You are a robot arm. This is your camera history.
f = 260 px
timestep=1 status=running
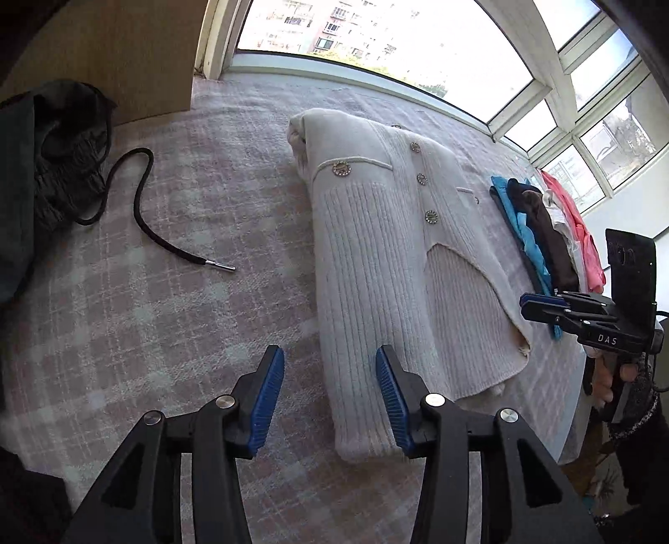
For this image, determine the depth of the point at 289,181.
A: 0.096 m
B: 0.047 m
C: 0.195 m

C: 0.195 m

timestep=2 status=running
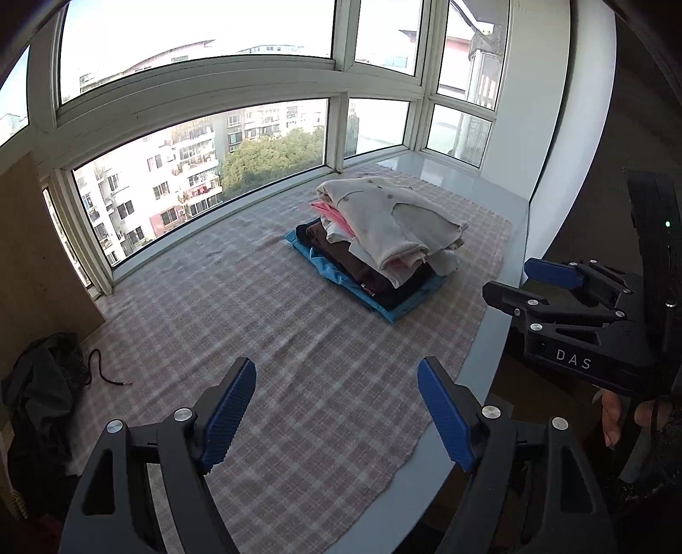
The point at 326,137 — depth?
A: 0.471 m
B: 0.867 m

B: 0.867 m

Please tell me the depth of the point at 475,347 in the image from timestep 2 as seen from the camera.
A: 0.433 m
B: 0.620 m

A: 0.433 m

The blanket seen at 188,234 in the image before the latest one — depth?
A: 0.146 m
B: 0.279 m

A: 0.146 m

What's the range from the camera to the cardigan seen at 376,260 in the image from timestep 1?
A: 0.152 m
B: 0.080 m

A: 0.152 m

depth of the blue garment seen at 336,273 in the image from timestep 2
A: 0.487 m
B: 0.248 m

A: 0.487 m

